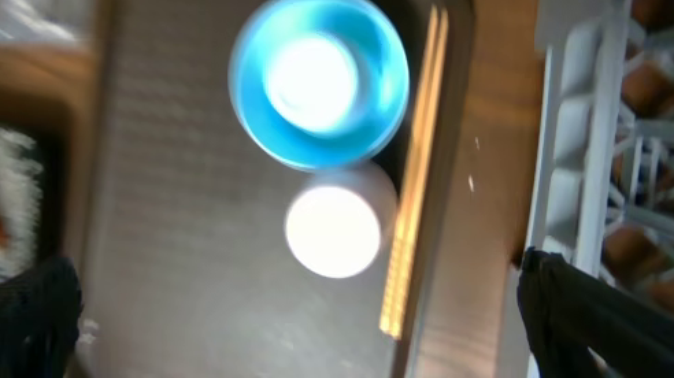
**Question:** Taking depth into account, what's the distance between the bowl near (318, 65) and the white cup near (343, 207)? [inches] Round it. Format: JSON
**Answer:** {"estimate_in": 3}

**Question:** How far should the jaws open to grab the white cup near (343, 207)? [inches] Round it. Format: JSON
**Answer:** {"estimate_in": 2}

**Question:** Where along the depth axis is the white cup near (343, 207), counting from the camera? [inches] Round it. Format: JSON
**Answer:** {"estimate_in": 10}

